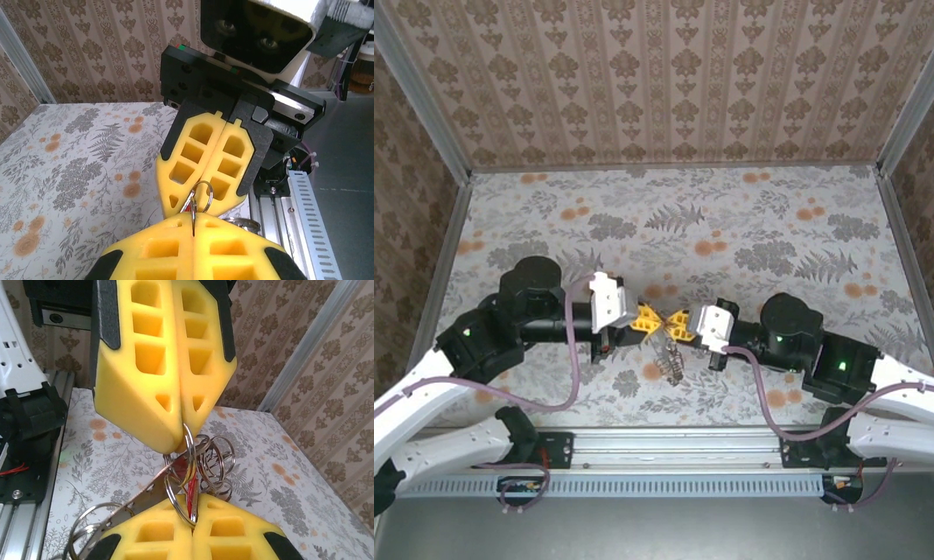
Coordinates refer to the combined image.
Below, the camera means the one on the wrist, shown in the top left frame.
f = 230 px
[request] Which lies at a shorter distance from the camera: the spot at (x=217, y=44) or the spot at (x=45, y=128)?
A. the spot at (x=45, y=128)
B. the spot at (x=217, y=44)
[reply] B
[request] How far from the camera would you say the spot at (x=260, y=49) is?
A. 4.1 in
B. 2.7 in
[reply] A
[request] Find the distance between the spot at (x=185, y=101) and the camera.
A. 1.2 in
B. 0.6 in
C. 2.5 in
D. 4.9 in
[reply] D
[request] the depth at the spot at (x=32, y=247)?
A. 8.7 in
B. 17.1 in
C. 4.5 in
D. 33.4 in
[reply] B
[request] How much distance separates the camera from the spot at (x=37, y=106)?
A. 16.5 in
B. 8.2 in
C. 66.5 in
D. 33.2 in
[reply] D
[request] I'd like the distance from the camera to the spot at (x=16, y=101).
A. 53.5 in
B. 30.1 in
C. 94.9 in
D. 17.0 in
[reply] B
